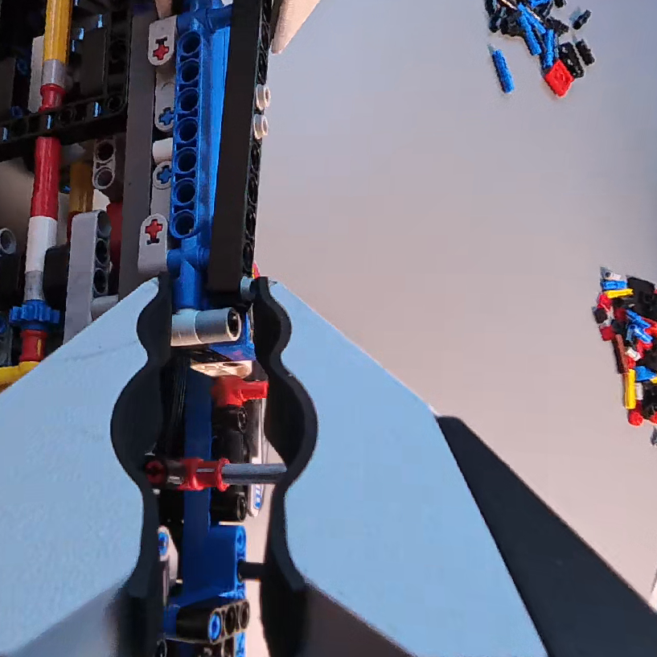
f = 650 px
The chassis located at (15, 109) to the surface at (238, 622), how far?
Answer: 153 millimeters
Determine whether the surface at (597, 184) or the chassis located at (15, 109) is closer to the camera.
Answer: the chassis located at (15, 109)
Of the surface at (292, 22) and the surface at (609, 98), which lies nearer to the camera?
Answer: the surface at (292, 22)
Camera-to-surface at (238, 622) range?
Answer: 148 millimeters
Is the surface at (134, 560) at less than 100 millimeters from the camera? Reply YES or NO.
Answer: YES
